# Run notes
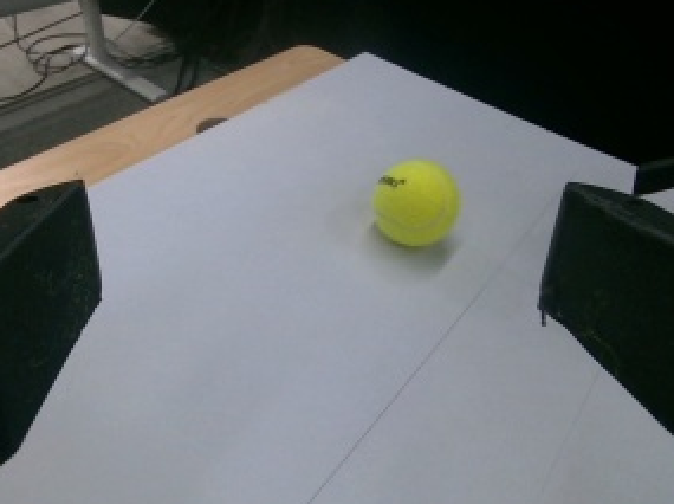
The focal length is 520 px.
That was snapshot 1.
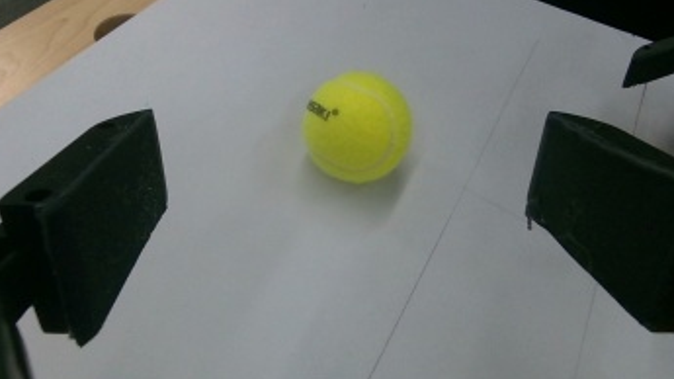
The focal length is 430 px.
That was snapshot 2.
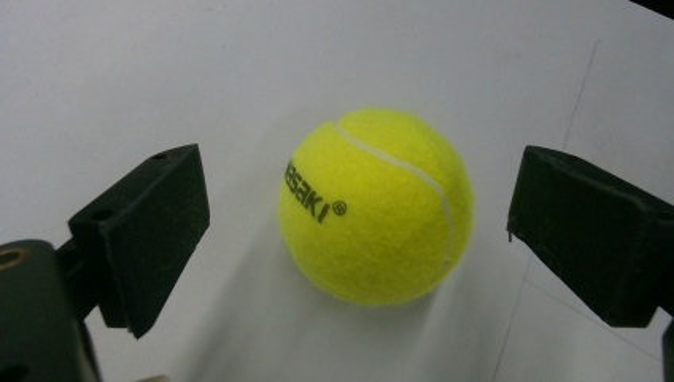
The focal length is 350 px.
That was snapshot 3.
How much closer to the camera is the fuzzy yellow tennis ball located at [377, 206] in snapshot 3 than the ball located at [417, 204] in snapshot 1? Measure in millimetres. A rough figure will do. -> 284 millimeters
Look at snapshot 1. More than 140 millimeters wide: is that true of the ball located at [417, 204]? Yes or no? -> no
